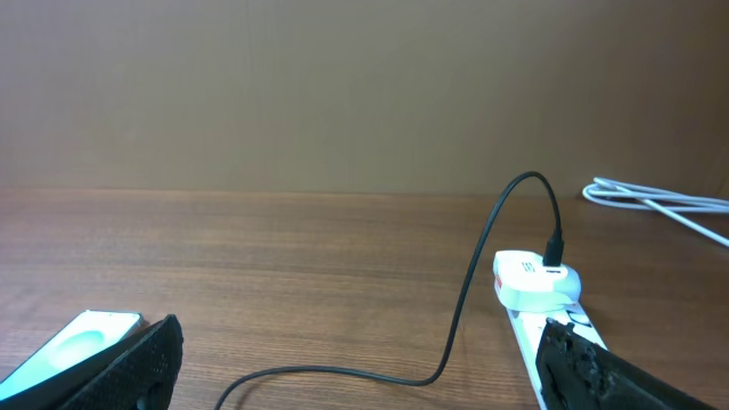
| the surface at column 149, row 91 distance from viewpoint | 60 cm. |
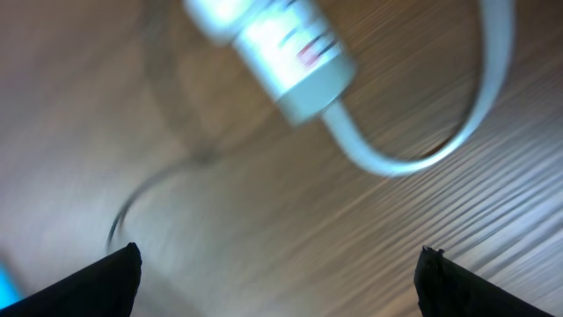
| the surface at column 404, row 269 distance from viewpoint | 28 cm. |
